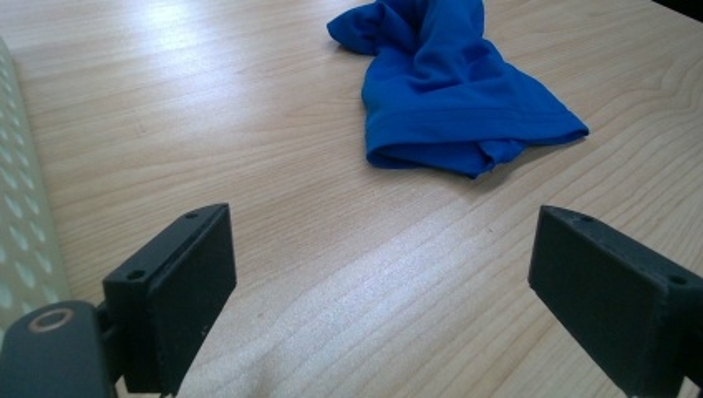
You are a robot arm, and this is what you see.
Question: i need the depth for the blue cloth seen at <451, 92>
No need to be exact.
Answer: About 21 cm from the camera.

Question: Now determine: the spot at pixel <269, 121> or the spot at pixel <93, 37>, which is farther from the camera?
Answer: the spot at pixel <93, 37>

Question: How much is the distance from the spot at pixel <557, 203> to the blue cloth seen at <451, 92>? No need to be exact.
Answer: I get 9 cm.

Question: nearer the camera? the spot at pixel <622, 211> or the spot at pixel <360, 350>
Answer: The spot at pixel <360, 350> is in front.

Question: How far away from the viewer does the spot at pixel <310, 218> sit? No need to be exact.
Answer: About 18 cm from the camera.

Question: Length of the straight line joining the spot at pixel <310, 218> and the spot at pixel <360, 350>? No need to be exact.
Answer: Roughly 7 cm in a straight line.

Question: Tell me the distance between the spot at pixel <269, 121> and the spot at pixel <622, 211>. No need to be exact.
Answer: I get 21 cm.

